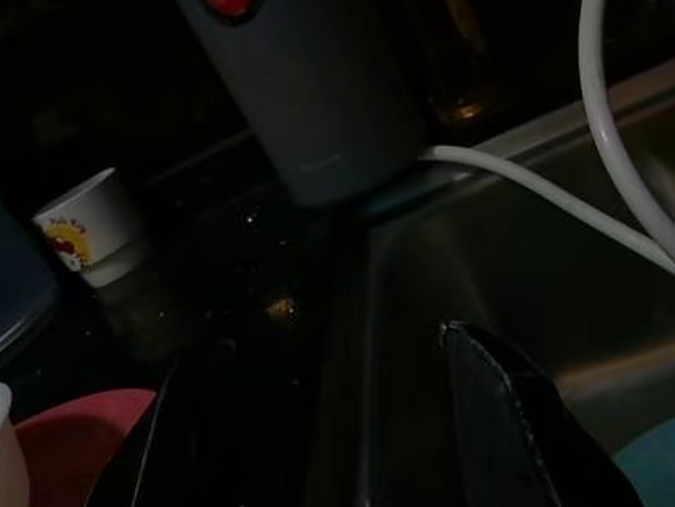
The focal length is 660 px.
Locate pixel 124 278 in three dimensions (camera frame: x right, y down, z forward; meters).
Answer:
(-0.182, 0.021, 0.548)

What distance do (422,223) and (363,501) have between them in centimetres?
24.0

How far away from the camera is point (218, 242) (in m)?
0.510

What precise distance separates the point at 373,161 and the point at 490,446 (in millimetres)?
369

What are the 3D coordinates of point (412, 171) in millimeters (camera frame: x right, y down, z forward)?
(52, -59, 470)

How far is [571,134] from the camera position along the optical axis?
17.77 inches

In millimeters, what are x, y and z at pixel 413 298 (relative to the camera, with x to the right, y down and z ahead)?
(48, 28, 427)

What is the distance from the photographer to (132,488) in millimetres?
70

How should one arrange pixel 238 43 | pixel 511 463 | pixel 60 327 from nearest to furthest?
pixel 511 463 → pixel 238 43 → pixel 60 327

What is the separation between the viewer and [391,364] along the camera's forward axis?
1.114ft

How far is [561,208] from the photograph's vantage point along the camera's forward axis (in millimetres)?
442

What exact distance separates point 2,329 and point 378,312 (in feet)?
1.072

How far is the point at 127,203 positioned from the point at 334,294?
282mm

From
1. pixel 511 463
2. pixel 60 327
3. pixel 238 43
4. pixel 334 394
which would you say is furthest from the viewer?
pixel 60 327

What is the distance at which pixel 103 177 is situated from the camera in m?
0.554

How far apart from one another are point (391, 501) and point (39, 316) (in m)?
0.395

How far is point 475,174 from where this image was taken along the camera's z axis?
0.467m

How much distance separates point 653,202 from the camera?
29.5 cm

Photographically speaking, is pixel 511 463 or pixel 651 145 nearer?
pixel 511 463

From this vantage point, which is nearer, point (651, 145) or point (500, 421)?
point (500, 421)

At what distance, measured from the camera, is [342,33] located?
16.29 inches

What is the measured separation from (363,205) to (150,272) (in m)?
0.188

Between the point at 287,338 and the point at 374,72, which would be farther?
the point at 374,72
